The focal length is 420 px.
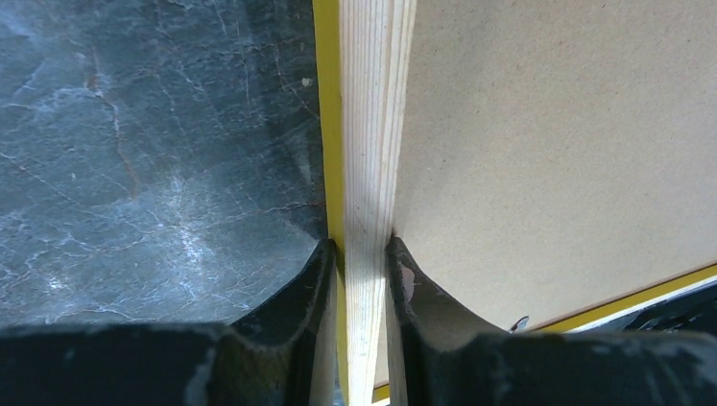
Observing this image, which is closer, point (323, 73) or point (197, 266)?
point (323, 73)

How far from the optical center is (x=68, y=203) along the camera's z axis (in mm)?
107

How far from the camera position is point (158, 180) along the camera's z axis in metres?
0.111

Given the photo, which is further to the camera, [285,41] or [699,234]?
[699,234]

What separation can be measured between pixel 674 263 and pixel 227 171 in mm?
312

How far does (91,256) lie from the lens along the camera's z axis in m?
0.123

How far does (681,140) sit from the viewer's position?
0.556 feet

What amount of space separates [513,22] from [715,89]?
0.350 feet

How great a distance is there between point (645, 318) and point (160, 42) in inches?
19.57

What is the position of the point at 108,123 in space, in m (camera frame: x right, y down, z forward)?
(-0.057, -0.018, 0.094)

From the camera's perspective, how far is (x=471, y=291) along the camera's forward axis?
0.208 meters

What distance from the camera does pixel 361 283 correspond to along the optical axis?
0.162 metres

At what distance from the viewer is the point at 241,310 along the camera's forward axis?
16.9cm

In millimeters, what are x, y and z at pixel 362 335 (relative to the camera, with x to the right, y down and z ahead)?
(2, 61, 192)

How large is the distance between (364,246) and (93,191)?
3.21 inches

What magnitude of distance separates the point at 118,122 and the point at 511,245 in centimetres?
15.8

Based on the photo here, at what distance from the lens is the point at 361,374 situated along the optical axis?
220 mm

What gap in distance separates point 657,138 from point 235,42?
16.3 cm

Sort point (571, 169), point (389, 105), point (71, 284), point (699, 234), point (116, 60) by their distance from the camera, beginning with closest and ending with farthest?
1. point (116, 60)
2. point (389, 105)
3. point (71, 284)
4. point (571, 169)
5. point (699, 234)

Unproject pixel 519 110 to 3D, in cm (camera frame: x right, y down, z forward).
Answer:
(5.0, -2.8, 12.6)

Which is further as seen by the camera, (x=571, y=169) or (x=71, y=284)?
(x=571, y=169)

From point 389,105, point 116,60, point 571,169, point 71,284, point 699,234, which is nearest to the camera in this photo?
point 116,60

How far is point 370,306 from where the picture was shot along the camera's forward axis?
17.8 centimetres
